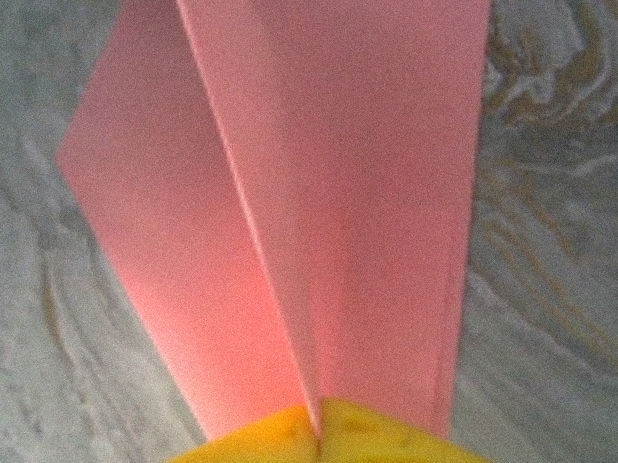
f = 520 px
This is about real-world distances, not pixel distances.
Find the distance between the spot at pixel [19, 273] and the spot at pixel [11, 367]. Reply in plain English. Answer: The distance is about 2.1 cm.
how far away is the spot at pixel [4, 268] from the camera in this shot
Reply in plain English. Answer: 12.2 cm.
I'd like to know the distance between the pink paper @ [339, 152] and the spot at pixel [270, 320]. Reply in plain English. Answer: Best guess: 4.0 cm.
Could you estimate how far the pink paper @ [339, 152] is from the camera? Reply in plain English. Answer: The depth is 11.8 cm.
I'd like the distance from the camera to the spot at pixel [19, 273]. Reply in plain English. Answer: Its depth is about 12.1 cm.
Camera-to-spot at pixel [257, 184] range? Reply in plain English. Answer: 11.9 cm.
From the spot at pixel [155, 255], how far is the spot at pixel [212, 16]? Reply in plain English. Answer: About 6.8 cm.
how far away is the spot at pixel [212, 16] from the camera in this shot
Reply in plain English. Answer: I'd estimate 14.0 cm.
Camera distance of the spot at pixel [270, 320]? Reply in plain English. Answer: About 10.8 cm.
